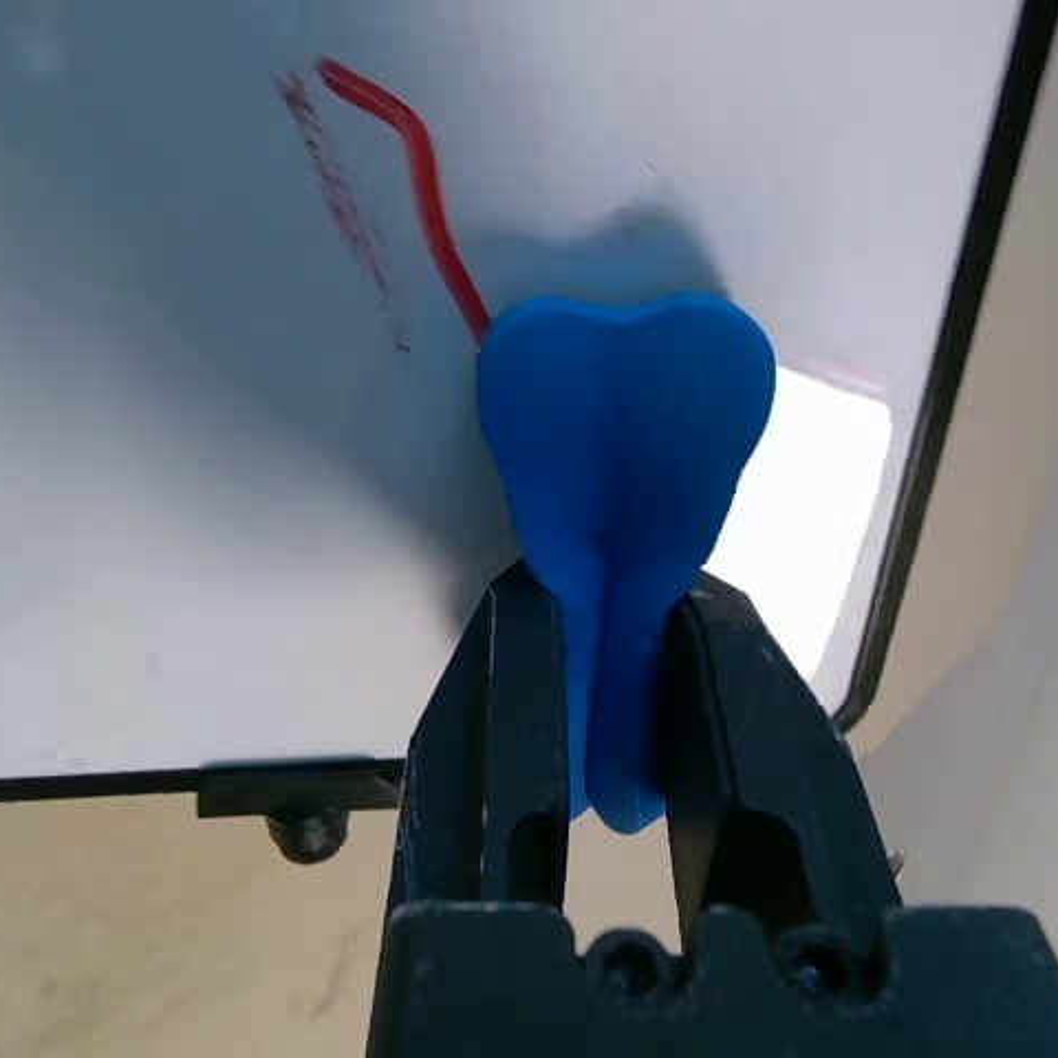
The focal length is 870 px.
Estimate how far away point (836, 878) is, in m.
0.074
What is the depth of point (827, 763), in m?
0.086
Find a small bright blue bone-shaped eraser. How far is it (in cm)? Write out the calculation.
Position in the image: (622, 413)
Endpoints: (627, 307), (627, 832)
Apparent size = 832 - 307 = 525 px
Physical size ≈ 6.7 cm
Distance = focal length * physical size / apparent size = 870 * 6.7 / 525 = 11.1 cm
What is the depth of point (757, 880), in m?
0.083
